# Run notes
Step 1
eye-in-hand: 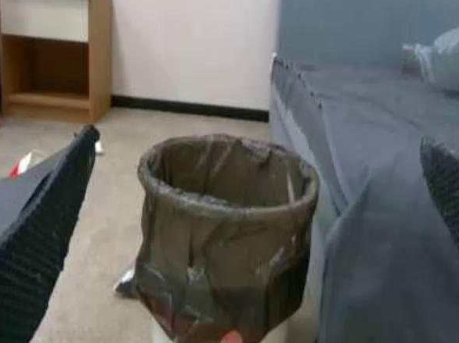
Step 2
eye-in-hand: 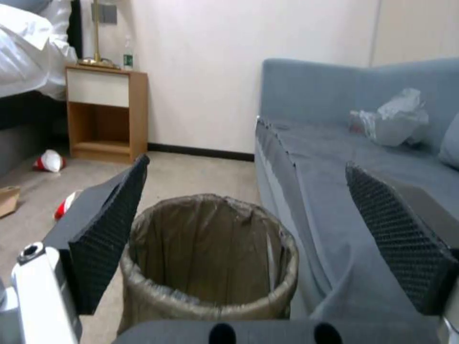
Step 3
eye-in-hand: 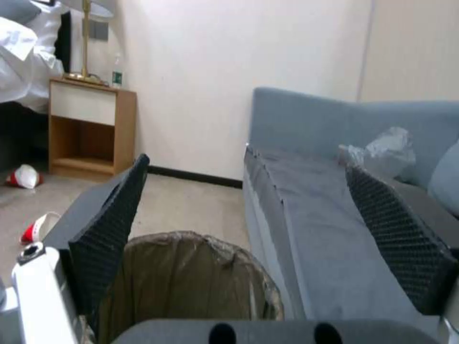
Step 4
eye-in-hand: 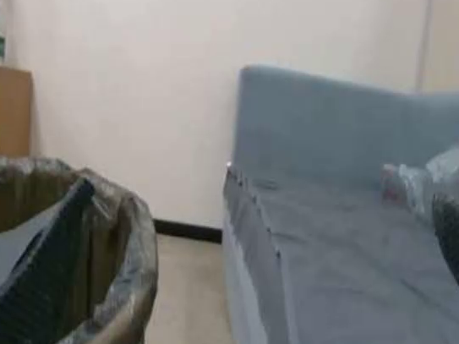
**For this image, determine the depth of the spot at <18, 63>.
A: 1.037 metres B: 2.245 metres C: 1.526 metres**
C

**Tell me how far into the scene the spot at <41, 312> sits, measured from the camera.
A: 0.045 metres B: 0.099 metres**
B

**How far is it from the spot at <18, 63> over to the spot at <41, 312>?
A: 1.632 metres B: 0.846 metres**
A

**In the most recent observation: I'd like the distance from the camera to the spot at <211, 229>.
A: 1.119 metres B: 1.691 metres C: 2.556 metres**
B

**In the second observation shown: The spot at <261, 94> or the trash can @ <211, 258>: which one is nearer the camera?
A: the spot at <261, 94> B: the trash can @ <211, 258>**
B

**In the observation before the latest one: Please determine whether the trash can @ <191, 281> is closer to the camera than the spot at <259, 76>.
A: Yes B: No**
A

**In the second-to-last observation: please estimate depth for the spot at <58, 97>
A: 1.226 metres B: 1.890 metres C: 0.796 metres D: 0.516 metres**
A

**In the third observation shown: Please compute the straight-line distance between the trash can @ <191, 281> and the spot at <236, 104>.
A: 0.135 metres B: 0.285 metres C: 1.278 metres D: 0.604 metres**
C

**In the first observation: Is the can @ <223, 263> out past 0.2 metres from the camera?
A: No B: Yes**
B

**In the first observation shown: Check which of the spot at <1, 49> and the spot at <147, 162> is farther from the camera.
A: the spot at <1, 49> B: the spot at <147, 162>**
A

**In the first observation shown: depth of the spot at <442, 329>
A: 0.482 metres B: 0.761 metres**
A

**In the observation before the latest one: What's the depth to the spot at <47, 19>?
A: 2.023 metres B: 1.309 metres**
B

